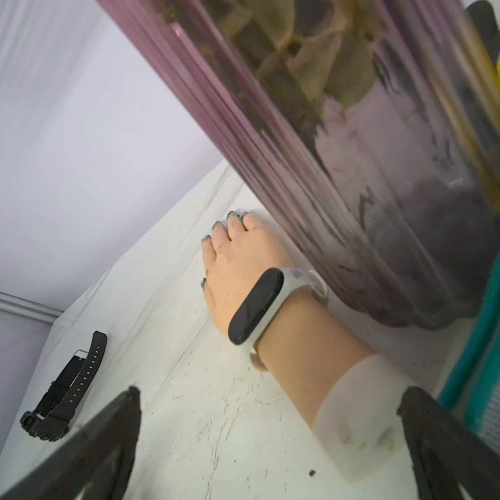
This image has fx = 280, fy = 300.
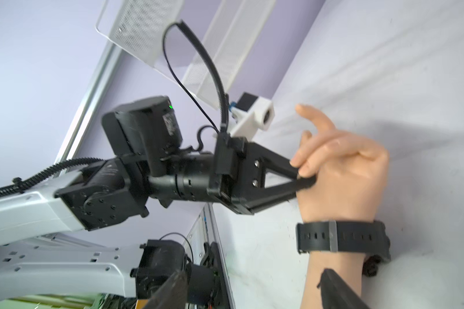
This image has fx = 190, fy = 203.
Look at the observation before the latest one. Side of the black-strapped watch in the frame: left.
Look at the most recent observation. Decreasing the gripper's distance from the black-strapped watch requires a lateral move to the right.
